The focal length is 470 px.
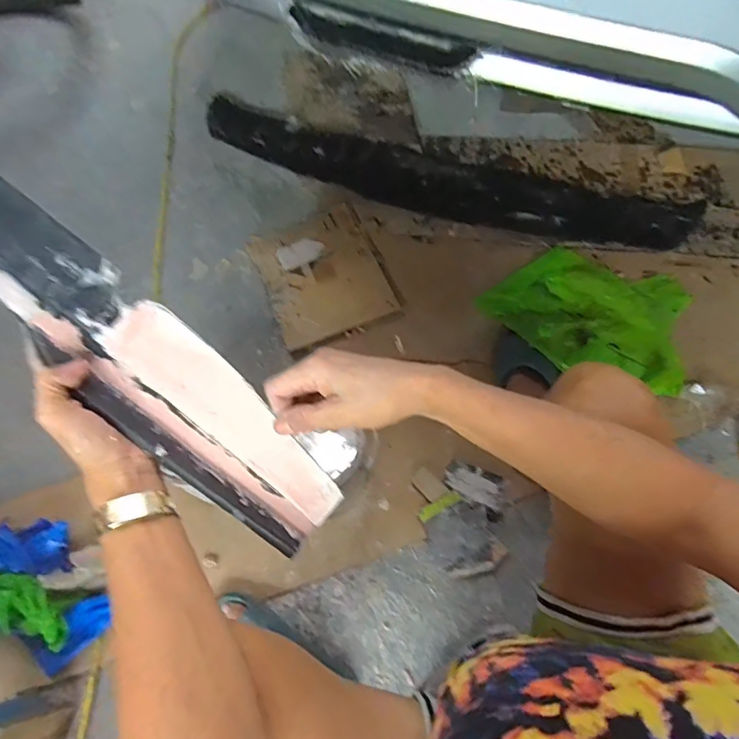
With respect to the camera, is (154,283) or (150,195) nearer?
(154,283)

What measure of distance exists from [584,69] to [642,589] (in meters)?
0.619

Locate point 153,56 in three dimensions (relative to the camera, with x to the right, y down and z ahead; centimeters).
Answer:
(-69.4, -100.5, 151.6)

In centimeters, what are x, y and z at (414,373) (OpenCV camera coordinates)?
(3.5, 0.3, 36.4)

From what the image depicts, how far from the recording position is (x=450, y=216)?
3.713 ft

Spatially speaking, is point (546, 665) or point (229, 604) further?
point (229, 604)

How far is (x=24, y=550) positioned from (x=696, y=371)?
1260mm

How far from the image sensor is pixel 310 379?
0.362m

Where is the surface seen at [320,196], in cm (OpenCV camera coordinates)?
(-12.0, -41.8, 114.4)

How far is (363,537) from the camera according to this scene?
2.732 ft

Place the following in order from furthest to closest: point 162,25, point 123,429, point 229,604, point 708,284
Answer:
point 162,25 → point 708,284 → point 229,604 → point 123,429

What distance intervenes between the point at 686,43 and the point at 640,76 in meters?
0.063

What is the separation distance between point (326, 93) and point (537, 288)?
0.781 meters

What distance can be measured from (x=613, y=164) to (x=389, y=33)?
2.370 feet

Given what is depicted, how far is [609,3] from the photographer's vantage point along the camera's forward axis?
524mm

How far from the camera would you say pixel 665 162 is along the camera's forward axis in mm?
1136

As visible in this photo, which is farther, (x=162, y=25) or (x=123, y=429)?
(x=162, y=25)

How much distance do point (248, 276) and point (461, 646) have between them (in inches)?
32.42

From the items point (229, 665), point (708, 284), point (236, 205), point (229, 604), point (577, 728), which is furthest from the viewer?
point (236, 205)

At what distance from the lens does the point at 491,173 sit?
113.7 centimetres

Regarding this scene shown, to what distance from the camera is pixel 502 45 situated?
63.1 cm

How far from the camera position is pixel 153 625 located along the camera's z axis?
30.9 centimetres

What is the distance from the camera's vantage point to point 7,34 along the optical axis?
1.431 m
